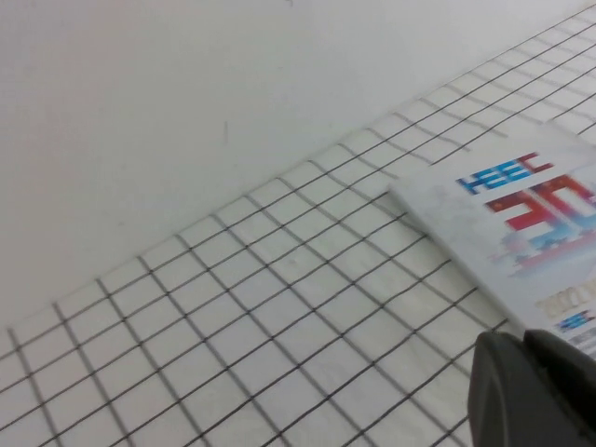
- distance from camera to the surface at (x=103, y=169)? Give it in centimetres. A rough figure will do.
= 54
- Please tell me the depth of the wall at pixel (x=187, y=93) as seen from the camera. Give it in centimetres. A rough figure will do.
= 55
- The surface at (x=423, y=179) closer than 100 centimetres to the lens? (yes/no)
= Yes
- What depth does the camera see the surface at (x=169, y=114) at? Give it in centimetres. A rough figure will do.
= 55
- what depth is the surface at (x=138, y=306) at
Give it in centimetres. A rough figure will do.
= 55
